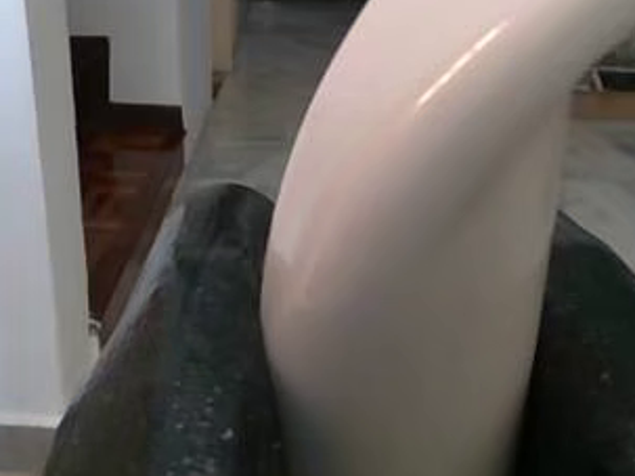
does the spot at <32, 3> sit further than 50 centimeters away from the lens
Yes.
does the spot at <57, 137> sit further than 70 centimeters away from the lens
Yes.
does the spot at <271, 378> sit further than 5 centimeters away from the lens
Yes.
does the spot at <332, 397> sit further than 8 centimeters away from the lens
No.
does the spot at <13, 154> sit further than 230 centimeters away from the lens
No.
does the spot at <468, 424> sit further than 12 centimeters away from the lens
No.
